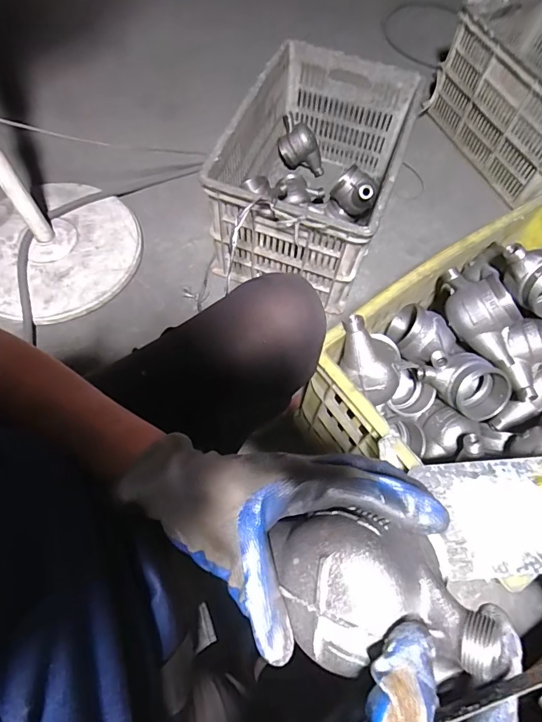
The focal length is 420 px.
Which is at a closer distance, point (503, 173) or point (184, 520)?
point (184, 520)

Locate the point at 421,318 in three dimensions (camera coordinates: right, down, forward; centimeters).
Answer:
(22.1, -6.3, 61.8)

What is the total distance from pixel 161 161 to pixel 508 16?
959 mm

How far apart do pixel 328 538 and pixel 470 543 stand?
0.313m

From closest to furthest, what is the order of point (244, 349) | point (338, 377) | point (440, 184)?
point (244, 349) → point (338, 377) → point (440, 184)

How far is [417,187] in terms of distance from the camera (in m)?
1.084

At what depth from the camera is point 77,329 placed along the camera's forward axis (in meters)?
0.877

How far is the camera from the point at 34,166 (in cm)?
105.7

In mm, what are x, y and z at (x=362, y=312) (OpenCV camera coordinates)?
(123, -64, 560)

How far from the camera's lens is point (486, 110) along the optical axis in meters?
1.013

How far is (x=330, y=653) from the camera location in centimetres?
20.9

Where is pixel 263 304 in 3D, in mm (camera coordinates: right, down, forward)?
(-8, -55, 409)

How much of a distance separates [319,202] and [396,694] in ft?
3.089

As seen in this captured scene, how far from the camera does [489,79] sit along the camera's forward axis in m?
0.974

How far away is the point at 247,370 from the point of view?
0.399 metres

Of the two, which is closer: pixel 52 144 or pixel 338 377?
pixel 338 377

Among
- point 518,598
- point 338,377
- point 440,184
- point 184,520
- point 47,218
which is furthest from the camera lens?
point 440,184

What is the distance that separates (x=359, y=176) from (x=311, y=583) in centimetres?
79.6

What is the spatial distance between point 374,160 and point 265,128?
0.294 metres

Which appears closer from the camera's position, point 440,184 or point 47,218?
point 47,218

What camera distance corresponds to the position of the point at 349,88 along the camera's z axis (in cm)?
91.2

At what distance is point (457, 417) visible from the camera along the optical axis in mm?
607

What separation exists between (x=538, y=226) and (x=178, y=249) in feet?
2.360
